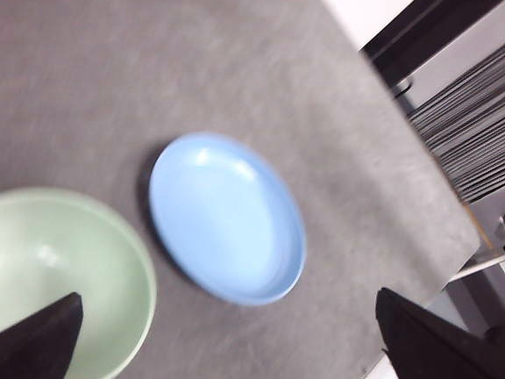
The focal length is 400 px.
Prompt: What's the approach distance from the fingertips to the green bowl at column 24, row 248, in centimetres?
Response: around 16.0 cm

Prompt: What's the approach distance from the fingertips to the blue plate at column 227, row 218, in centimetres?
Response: around 30.8 cm

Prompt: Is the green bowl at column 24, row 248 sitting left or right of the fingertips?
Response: left

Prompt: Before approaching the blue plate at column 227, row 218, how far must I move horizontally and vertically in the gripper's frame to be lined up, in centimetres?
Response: 0.5 cm to the left / 9.9 cm down

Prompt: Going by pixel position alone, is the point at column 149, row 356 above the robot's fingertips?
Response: no

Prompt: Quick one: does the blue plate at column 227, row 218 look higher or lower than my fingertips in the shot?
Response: higher

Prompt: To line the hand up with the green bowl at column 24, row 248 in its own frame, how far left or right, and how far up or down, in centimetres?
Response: 15.3 cm to the left / 6.2 cm down

